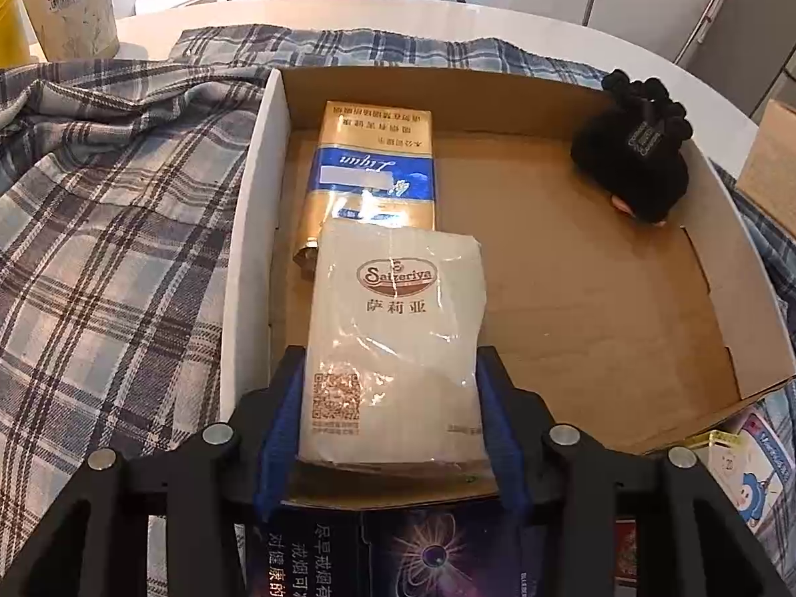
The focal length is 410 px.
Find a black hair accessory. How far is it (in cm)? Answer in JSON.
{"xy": [631, 159], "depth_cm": 18.5}
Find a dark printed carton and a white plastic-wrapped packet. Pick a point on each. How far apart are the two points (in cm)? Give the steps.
Dark printed carton: at (392, 567), depth ≈ 9.4 cm
White plastic-wrapped packet: at (399, 307), depth ≈ 11.5 cm
Difference in the image plane ≈ 7.7 cm
Depth difference = 11.5 − 9.4 = 2.1 cm
Distance = √(difference in the image plane² + depth difference²) = √(7.7² + 2.1²) = 8.0 cm
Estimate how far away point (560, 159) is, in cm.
21.8
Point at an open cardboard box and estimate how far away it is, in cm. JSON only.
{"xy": [726, 266], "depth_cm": 16.7}
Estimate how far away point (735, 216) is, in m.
0.162
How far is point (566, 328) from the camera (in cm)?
16.4
